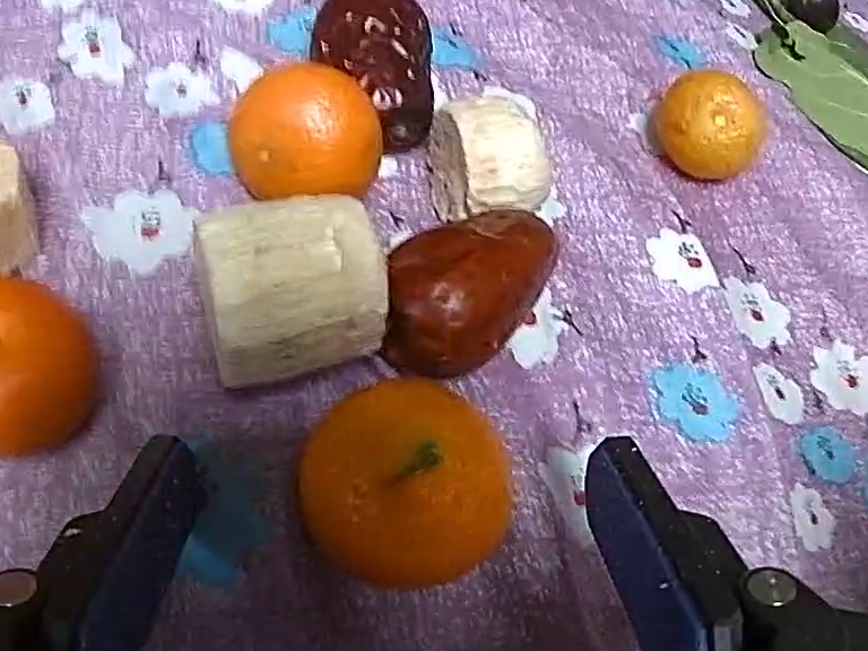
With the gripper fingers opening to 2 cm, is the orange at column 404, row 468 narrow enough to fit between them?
No

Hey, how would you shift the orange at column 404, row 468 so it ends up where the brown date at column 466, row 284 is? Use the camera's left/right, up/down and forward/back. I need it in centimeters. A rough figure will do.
Right: 1 cm, up: 3 cm and forward: 3 cm

